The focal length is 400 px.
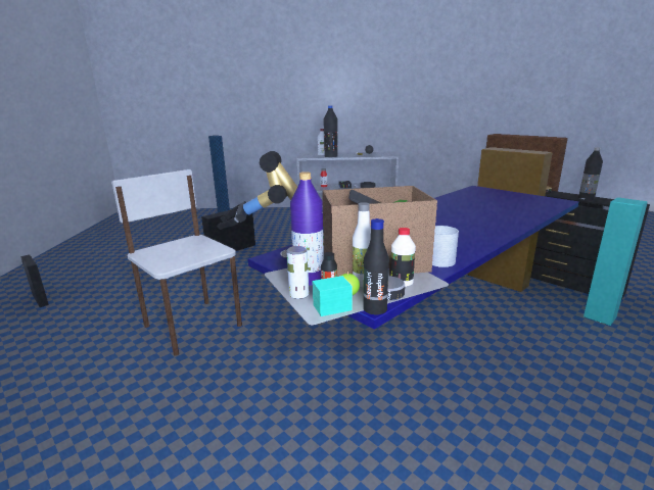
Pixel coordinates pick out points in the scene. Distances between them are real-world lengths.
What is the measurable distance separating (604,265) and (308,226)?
75.21 inches

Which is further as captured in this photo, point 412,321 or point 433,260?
point 412,321

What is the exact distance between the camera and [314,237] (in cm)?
108.9

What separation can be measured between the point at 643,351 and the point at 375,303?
183.7 cm

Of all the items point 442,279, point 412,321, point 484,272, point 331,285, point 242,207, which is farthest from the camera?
point 484,272

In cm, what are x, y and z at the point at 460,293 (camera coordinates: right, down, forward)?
(87.0, 31.7, 262.1)

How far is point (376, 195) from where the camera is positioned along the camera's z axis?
4.275ft

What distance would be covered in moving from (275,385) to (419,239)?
1060mm

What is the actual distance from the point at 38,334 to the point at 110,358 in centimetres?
58.1

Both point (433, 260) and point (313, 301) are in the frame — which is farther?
point (433, 260)

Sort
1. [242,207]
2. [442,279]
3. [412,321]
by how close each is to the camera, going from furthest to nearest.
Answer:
[412,321] → [242,207] → [442,279]

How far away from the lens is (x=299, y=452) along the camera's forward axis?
1.481 meters

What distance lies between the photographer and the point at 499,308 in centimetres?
242.8

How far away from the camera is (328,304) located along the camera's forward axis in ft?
3.184

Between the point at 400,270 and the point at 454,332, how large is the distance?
1272 mm

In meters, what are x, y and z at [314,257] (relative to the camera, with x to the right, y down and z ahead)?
(-0.035, 0.035, 1.109)

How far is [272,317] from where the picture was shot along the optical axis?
237.9 centimetres

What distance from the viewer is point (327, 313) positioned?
978 millimetres

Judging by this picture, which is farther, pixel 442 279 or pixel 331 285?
pixel 442 279

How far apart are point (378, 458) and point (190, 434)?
0.731 meters

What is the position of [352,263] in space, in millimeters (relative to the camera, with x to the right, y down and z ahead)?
(72, 55, 1159)

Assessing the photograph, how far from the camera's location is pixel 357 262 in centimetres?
110.0

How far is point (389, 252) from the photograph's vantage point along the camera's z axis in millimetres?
1164
